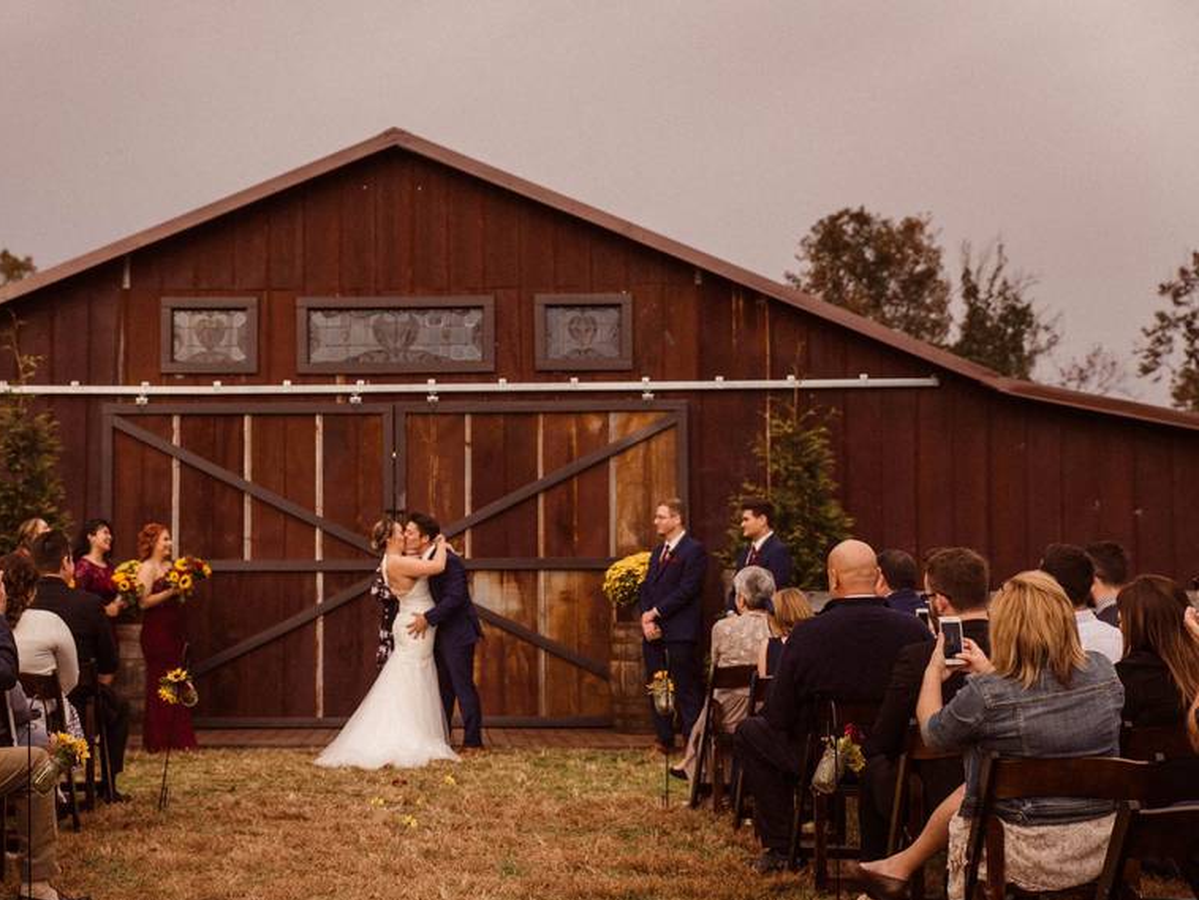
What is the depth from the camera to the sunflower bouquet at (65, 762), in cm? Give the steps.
Edges: (65, 732), (66, 785)
True span across the view ~ 21.8 cm
Span in pixels = sqrt((66 - 65)**2 + (785 - 732)**2) = 53 px
Focal length ~ 1510 px
Depth = focal length * true span / span in pixels = 1510 * 21.8 / 53 = 621.1 cm
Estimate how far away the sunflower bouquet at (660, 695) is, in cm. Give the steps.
Edges: (658, 669), (665, 716)
True span across the view ~ 27.2 cm
Span in pixels = sqrt((665 - 658)**2 + (716 - 669)**2) = 48 px
Depth = focal length * true span / span in pixels = 1510 * 27.2 / 48 = 855.7 cm
